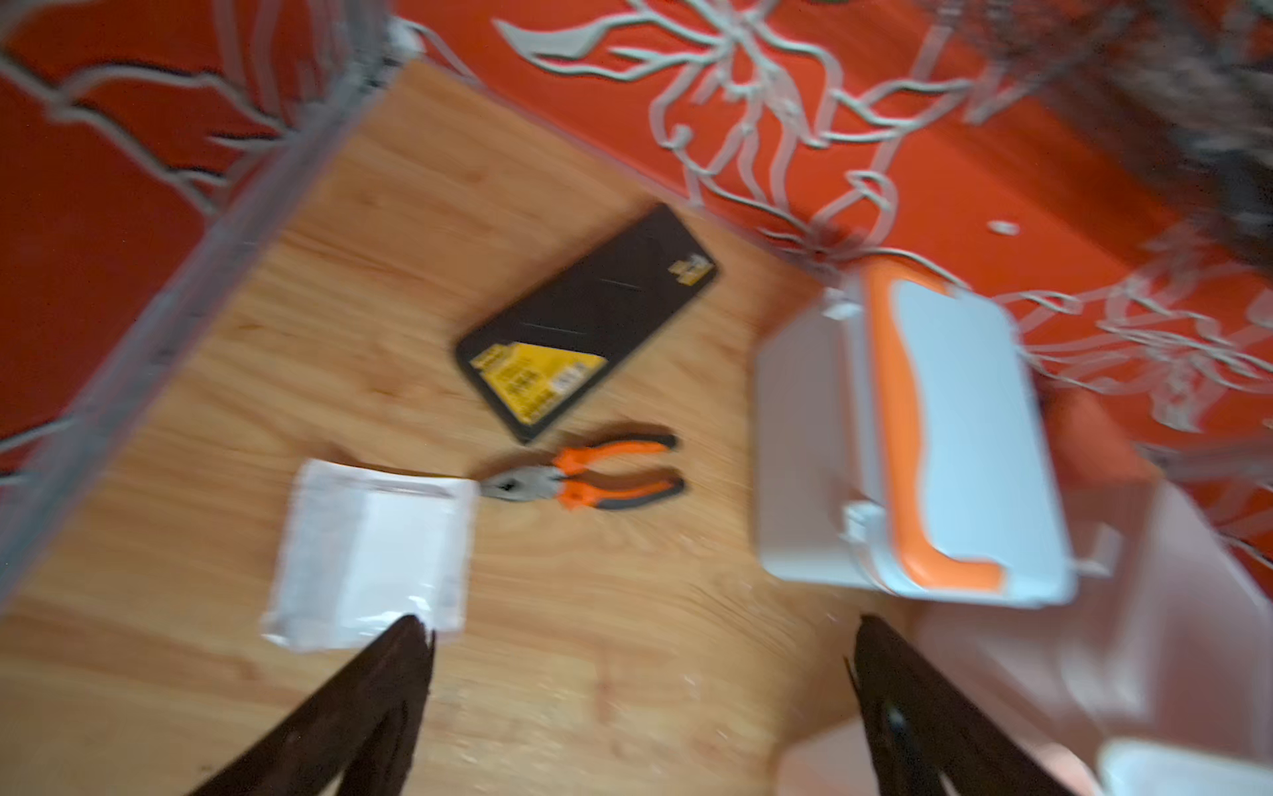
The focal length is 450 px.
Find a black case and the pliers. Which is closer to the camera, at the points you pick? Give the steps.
Black case: at (607, 302), depth ≈ 38.2 cm
Pliers: at (541, 482), depth ≈ 32.3 cm
Comparison: 32.3 < 38.2
Closer: pliers
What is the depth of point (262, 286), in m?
0.31
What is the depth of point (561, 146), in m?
0.45
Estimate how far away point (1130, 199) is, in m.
0.41
